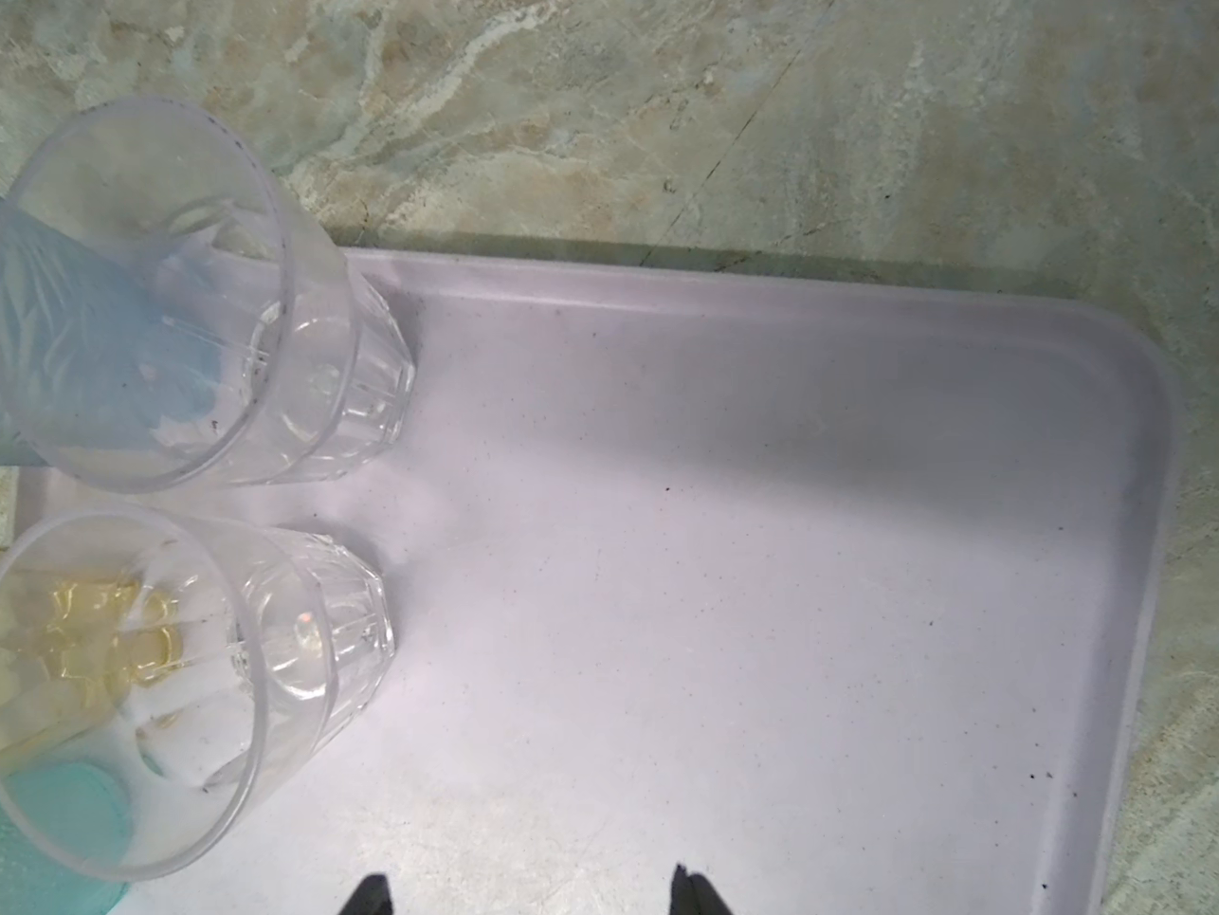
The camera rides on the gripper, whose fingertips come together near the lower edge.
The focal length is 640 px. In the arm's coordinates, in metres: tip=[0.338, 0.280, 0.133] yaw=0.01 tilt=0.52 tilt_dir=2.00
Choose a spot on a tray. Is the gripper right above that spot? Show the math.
Tray: at (759, 532)
Where the gripper would land: (604, 707)
Error right in the image ≈ 0.049 m
Error up in the image ≈ 0.055 m
Image right, in the arm's axes = (cos(yaw), sin(yaw)) = (cos(0.01), sin(0.01)) = (1.000, 0.010)
Image up, in the arm's axes = (-sin(yaw), cos(yaw)) = (-0.010, 1.000)
Move = error right * image right + error up * image up = 0.049 * (1.000, 0.010) + 0.055 * (-0.010, 1.000) = (0.048, 0.055) m
New position = tip + move = (0.338, 0.280) + (0.048, 0.055) = (0.386, 0.335) m
Length of the move = sqrt(0.048^2 + 0.055^2) = 0.073 m
Lined up (within 0.02 m)? 0.073 >= 0.02, so no
